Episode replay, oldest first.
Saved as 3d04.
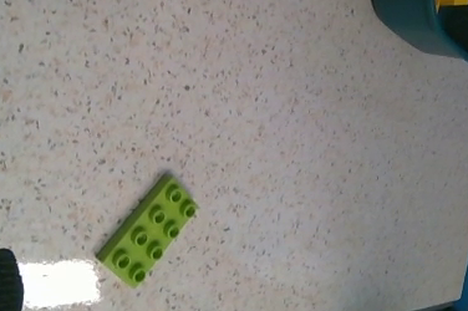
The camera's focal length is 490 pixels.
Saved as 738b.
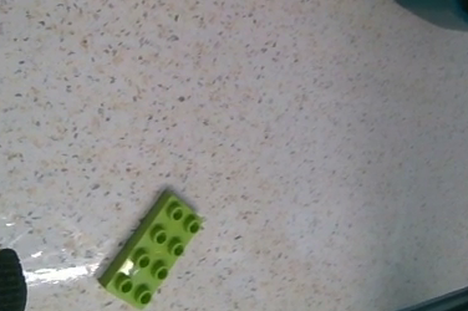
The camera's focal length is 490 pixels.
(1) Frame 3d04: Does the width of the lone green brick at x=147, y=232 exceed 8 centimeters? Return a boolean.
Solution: false
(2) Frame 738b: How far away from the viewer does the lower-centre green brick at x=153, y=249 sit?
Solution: 28.2 centimeters
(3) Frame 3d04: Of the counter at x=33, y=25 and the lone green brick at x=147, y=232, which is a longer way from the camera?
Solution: the lone green brick
